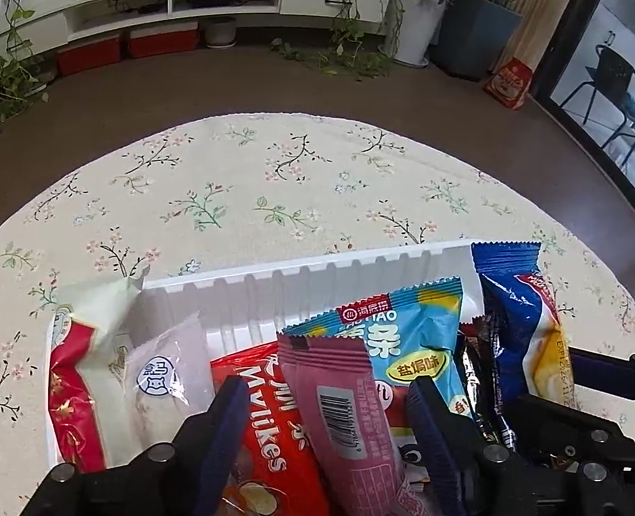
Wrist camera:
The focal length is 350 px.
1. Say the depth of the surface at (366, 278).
It's about 19.2 cm away.
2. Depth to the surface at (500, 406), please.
13.0 cm.
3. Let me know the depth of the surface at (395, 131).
Its depth is about 121.2 cm.
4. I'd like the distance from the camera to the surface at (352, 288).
Around 19.3 cm.
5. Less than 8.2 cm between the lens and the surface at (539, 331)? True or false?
False
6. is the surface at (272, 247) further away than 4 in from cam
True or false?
True
